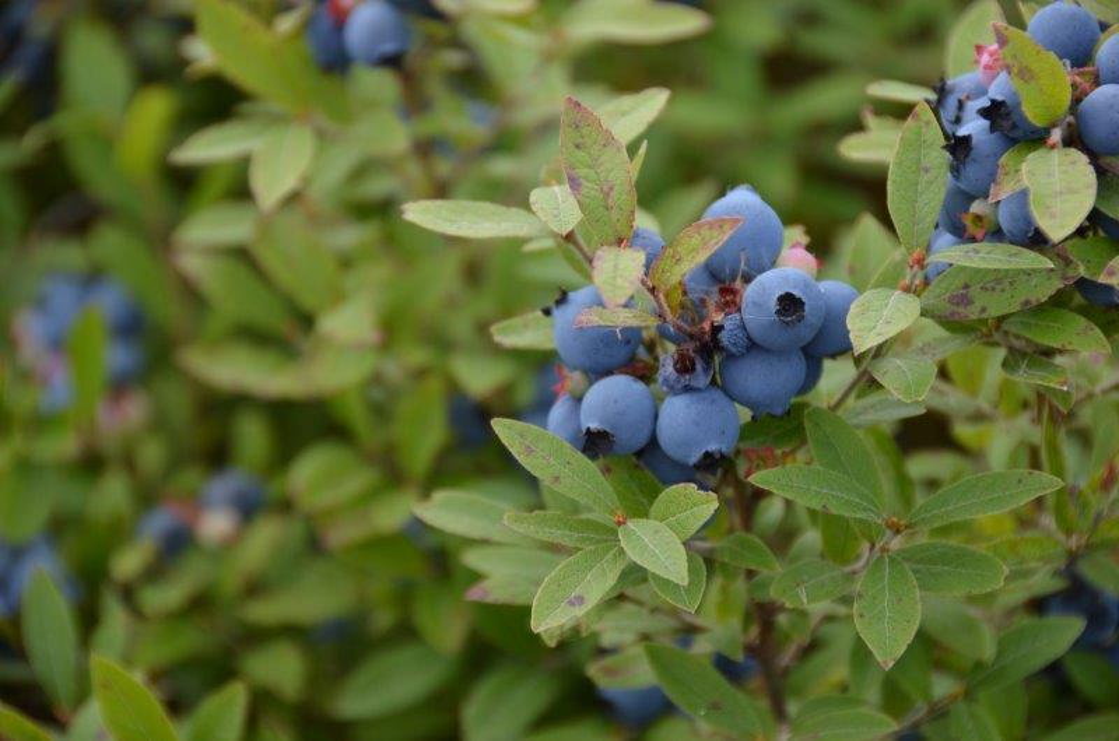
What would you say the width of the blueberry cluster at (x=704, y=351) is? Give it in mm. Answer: I'd say 32 mm.
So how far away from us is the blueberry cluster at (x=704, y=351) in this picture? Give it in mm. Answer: Depth: 205 mm.
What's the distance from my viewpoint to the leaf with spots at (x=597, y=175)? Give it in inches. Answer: Roughly 8.1 in.
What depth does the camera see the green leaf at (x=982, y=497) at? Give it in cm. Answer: 21.1 cm, roughly.
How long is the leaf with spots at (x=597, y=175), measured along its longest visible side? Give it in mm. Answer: About 17 mm, I think.
